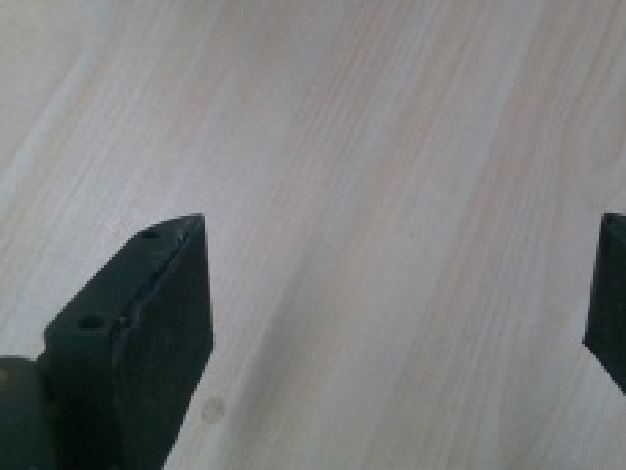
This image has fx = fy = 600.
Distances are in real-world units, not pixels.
Give me the direct distance from the spot at (154, 56) to the spot at (321, 53). Round it. Write numbers in words.
five centimetres
Give me the depth of the spot at (302, 255). Round it. Write numbers in words.
seventeen centimetres
Give the depth of the spot at (422, 438) relative to the camera. Round it. Write numbers in words.
seventeen centimetres
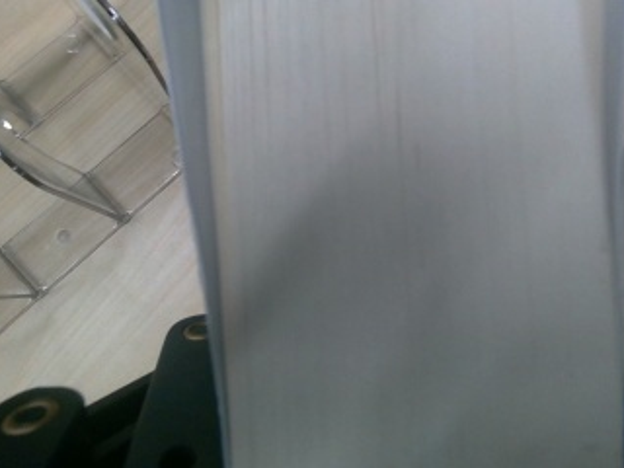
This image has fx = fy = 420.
Give me the direct distance from the spot at (39, 67) to the pale wooden counter at (117, 301). Round it. Write numbers in words.
nineteen centimetres
Give me the depth of the pale wooden counter at (117, 301). Round it. Write numbers in words.
thirty centimetres
Give the depth of the spot at (41, 418) relative to the camera. Round it. Write numbers in words.
six centimetres
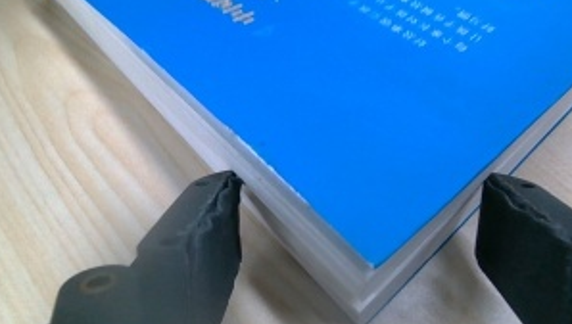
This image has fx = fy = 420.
Give me the direct distance from the book at (377, 62) to the spot at (23, 190). Round it. Write numbers in words.
eleven centimetres
Give me the depth of the spot at (37, 2). Round it. Write numbers in words.
seventeen centimetres
Give the depth of the book at (377, 62) relative to the camera. Round it. Write numbers in words.
eight centimetres
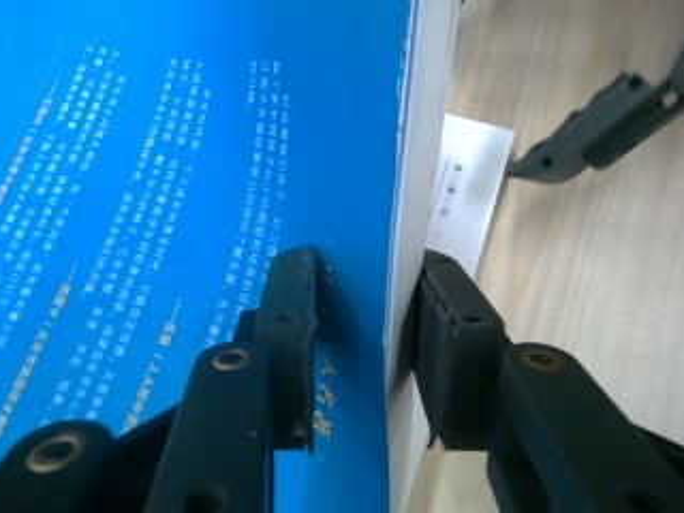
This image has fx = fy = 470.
Give me the direct distance from the glossy blue paperback book at (129, 214) to the spot at (45, 300). Round it. Write numbers in words.
five centimetres
Give me the depth of the glossy blue paperback book at (129, 214). Round it. Write numbers in words.
eighteen centimetres
Give the depth of the spot at (648, 199) relative to the camera. Round it. Write numbers in words.
eighteen centimetres
